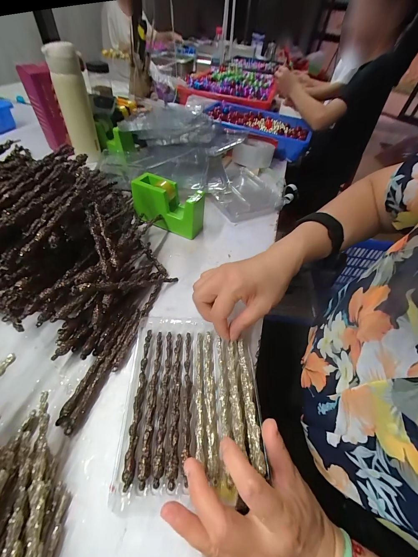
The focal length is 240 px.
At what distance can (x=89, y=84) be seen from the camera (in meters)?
0.735

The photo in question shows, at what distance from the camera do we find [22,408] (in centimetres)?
25.2

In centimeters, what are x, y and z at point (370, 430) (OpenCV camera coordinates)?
(12.6, 11.9, 18.7)

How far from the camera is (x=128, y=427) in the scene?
9.50 inches

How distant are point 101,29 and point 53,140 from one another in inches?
67.02

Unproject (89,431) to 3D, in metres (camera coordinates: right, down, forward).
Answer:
(-0.122, 0.156, 0.244)

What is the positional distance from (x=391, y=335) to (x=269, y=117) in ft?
2.851

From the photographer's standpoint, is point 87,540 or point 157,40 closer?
point 87,540

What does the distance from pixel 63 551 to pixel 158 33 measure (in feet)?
6.191

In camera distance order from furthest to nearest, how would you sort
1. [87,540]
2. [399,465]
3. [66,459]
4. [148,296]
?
[148,296] → [66,459] → [87,540] → [399,465]

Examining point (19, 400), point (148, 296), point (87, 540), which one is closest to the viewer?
point (87, 540)

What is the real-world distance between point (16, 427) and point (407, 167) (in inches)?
20.71

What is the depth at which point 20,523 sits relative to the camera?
7.18 inches

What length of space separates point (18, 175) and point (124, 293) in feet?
0.648

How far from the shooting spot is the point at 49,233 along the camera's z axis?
278 mm

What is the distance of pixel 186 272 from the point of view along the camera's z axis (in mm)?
396

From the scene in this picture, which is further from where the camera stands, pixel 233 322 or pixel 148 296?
pixel 148 296

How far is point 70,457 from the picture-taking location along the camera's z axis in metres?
0.229

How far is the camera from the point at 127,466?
218 millimetres

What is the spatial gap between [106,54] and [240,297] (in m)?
1.369

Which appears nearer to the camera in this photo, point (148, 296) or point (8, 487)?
point (8, 487)

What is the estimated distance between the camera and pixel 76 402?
0.822 feet

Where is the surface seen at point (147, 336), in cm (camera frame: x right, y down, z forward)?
(-7.9, 7.4, 30.6)
